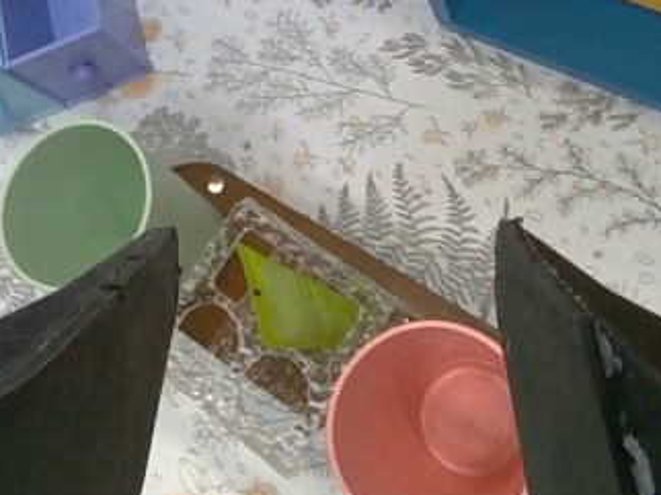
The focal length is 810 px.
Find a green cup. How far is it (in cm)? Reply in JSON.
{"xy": [85, 192], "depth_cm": 46.1}
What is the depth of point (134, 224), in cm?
50.7
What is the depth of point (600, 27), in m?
0.499
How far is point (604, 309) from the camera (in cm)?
10.1
